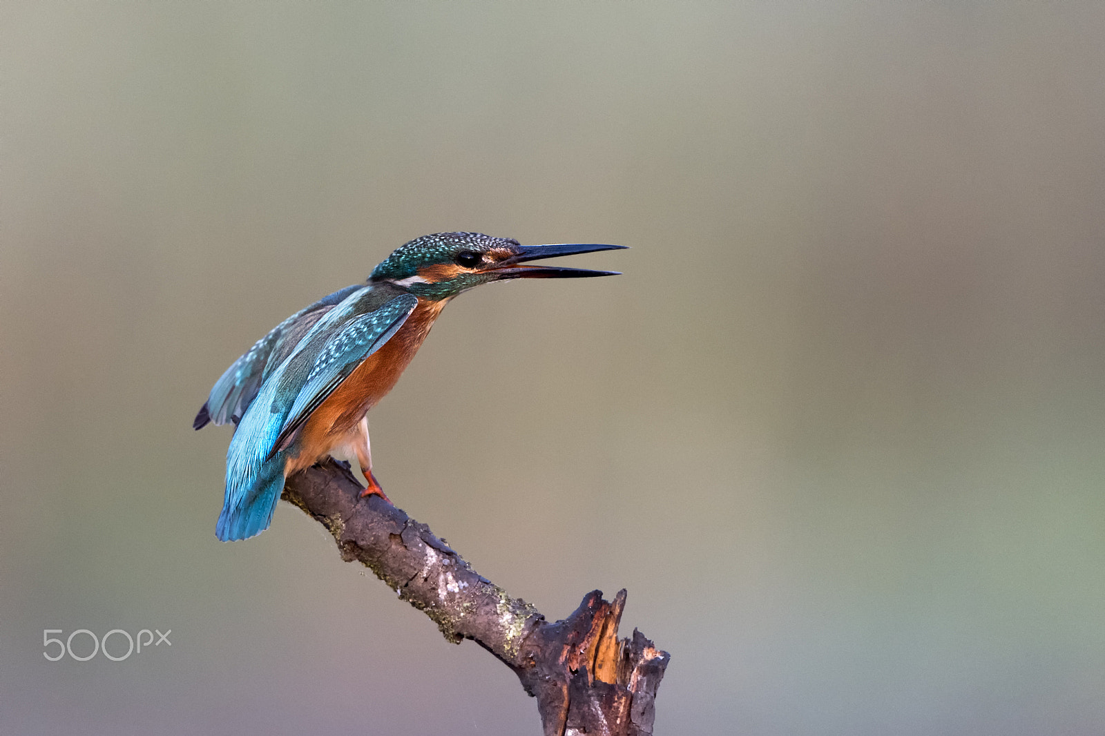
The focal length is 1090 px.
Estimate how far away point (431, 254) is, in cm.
33.2
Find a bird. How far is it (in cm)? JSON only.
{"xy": [348, 364], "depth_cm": 31.3}
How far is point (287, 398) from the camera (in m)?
0.314
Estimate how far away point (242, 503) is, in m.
0.306
